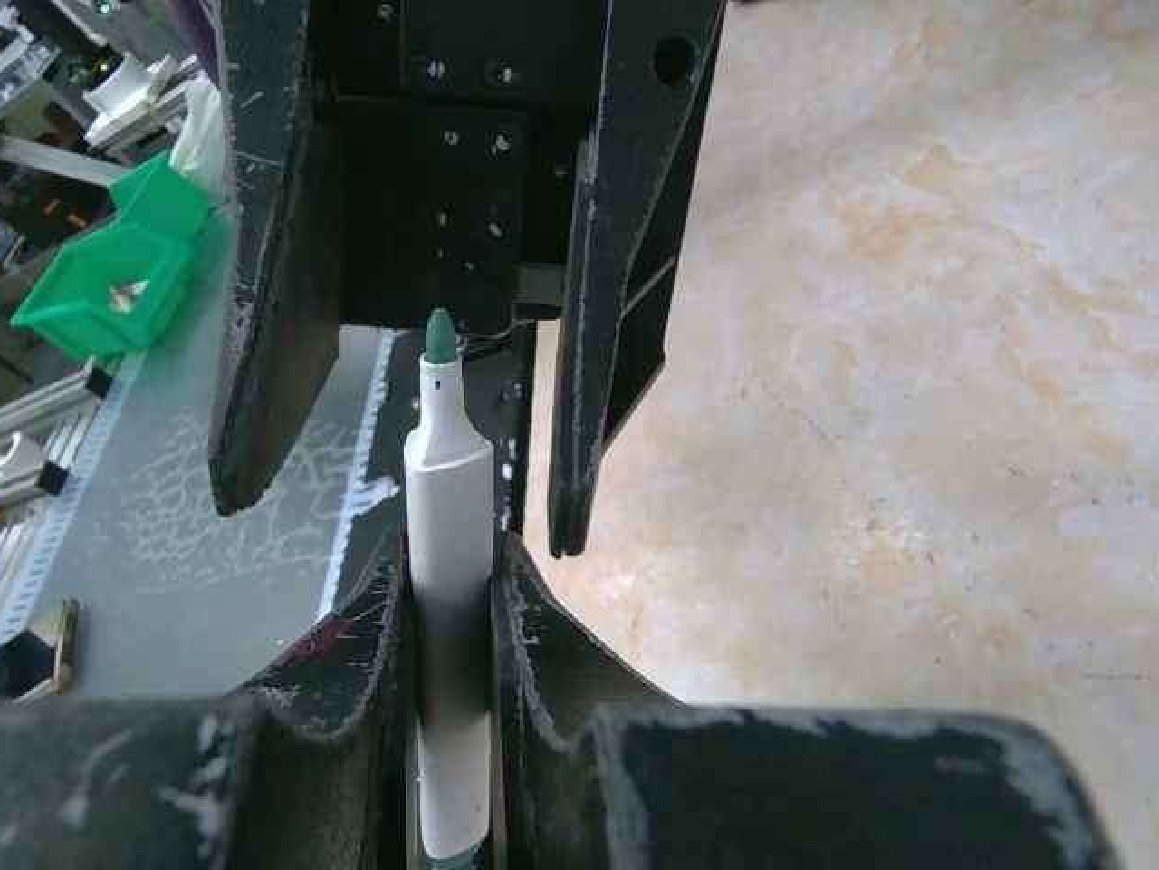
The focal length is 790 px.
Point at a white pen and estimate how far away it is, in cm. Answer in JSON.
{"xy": [448, 454], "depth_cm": 10.7}
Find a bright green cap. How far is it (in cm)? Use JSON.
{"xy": [442, 352], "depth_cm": 11.0}
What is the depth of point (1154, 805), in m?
0.241
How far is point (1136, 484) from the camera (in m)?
0.290
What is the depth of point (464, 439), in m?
0.107
